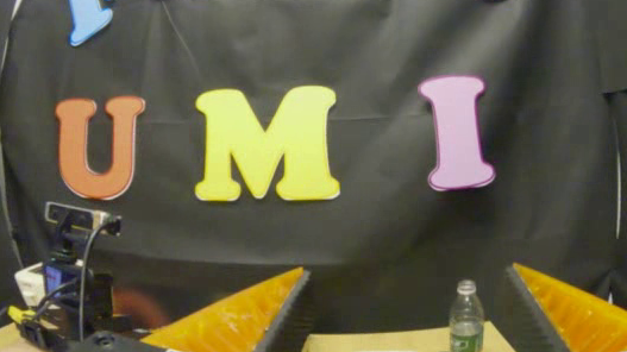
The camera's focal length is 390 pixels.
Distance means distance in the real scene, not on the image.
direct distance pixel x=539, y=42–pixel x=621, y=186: 52.9 cm
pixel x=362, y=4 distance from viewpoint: 94.0 cm
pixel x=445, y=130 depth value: 91.1 cm
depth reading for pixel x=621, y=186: 79.5 cm
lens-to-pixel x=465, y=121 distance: 90.4 cm
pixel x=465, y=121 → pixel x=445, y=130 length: 5.9 cm
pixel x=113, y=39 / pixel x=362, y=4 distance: 74.4 cm
